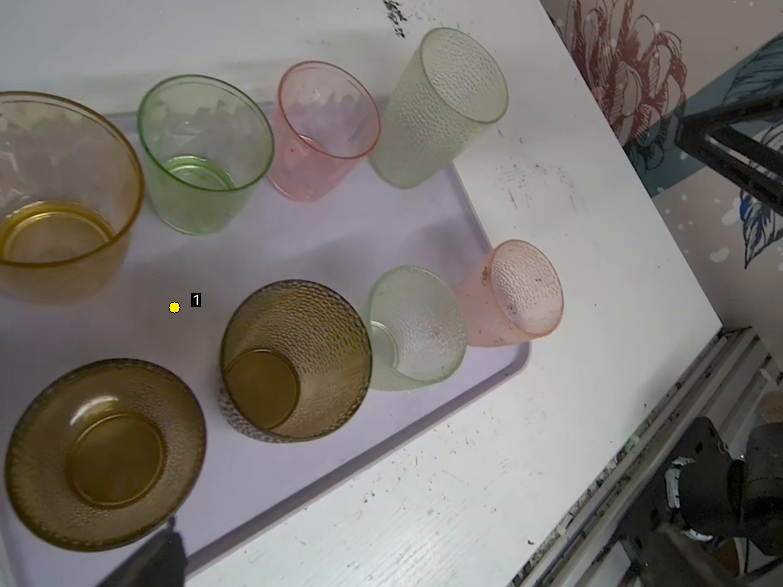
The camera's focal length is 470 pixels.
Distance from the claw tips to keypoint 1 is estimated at 26.5 cm.
